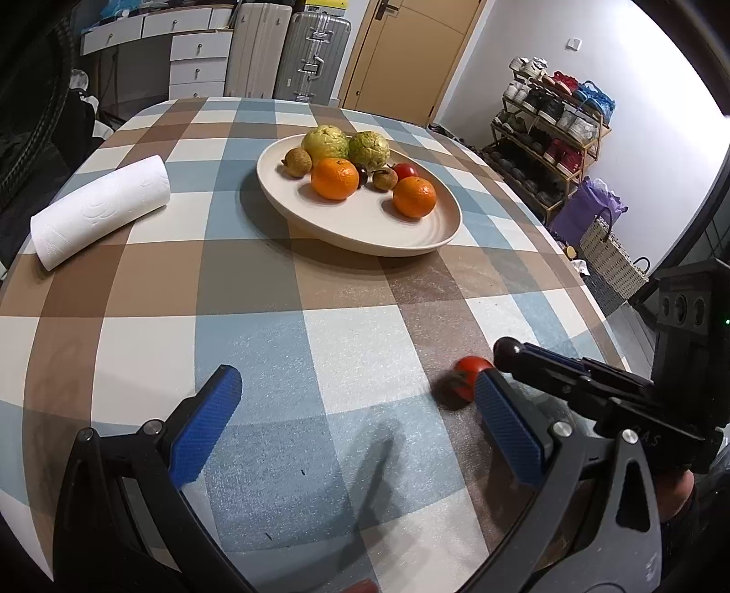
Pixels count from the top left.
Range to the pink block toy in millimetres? This image doesn't seem to have a pink block toy in it.
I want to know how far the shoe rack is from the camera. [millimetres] That's 1232 millimetres.
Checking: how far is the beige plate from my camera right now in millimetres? About 233 millimetres.
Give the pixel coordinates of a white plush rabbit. The camera can't see the white plush rabbit from here.
